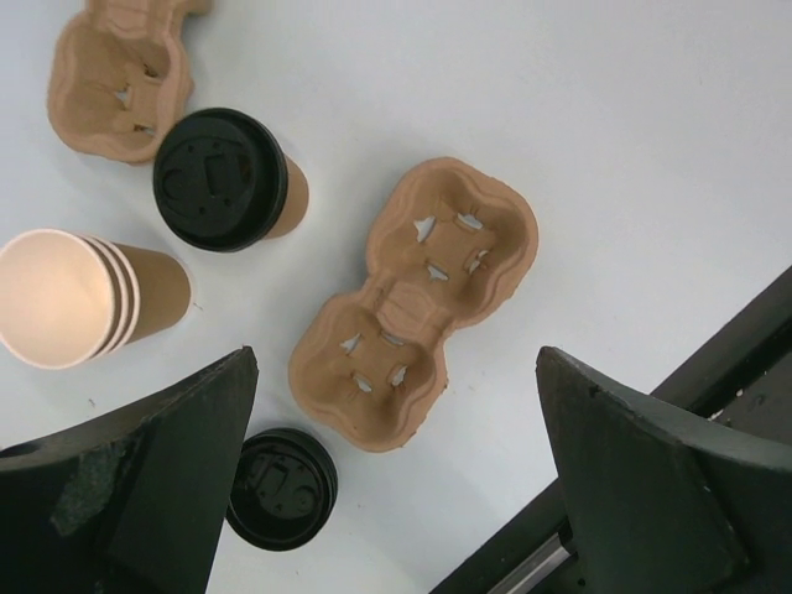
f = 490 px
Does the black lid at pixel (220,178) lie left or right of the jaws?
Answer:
Left.
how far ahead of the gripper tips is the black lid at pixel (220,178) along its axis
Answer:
16.0 cm.
